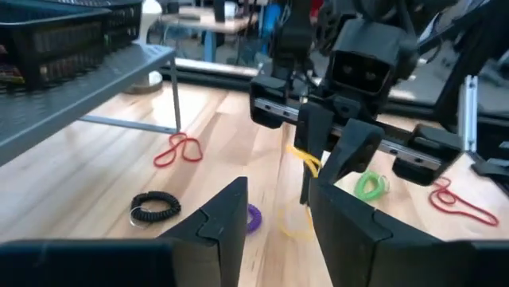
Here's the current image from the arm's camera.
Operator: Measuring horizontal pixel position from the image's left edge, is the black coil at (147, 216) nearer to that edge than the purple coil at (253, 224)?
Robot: Yes
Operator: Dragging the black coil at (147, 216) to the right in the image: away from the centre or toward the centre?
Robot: Toward the centre
